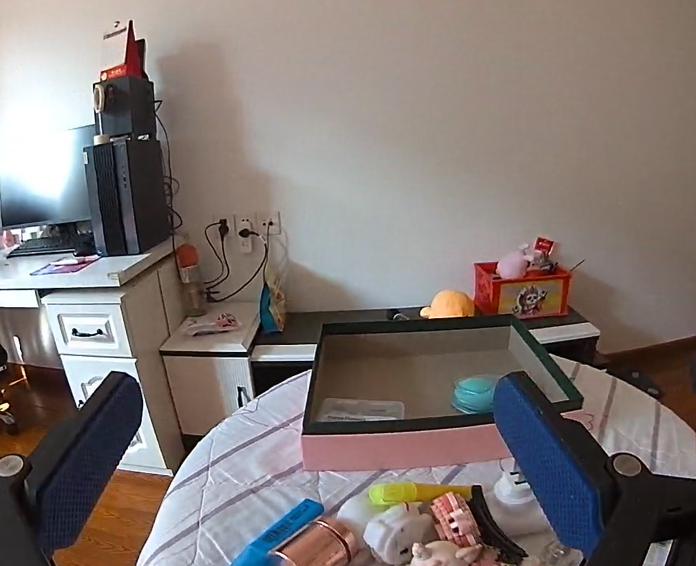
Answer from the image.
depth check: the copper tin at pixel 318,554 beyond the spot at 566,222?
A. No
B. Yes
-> A
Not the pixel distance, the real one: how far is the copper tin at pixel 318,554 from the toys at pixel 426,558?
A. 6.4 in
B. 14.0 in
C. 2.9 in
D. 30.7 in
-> C
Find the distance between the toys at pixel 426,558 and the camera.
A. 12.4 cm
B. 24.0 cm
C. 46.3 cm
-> B
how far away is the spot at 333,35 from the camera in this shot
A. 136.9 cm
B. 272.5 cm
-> A
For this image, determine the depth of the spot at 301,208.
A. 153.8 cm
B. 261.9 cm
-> A
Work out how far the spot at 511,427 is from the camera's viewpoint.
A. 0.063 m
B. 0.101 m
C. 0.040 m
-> B
